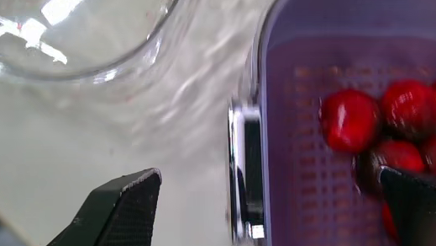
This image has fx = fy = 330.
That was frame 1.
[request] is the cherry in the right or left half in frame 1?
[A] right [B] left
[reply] A
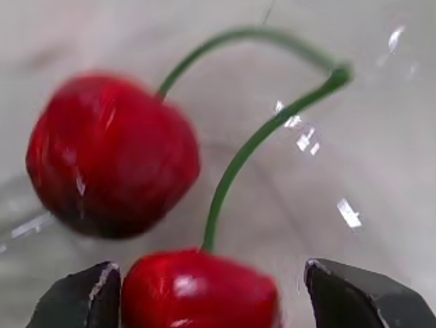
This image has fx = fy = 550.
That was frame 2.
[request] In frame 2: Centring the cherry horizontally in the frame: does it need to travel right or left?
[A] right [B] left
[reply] A
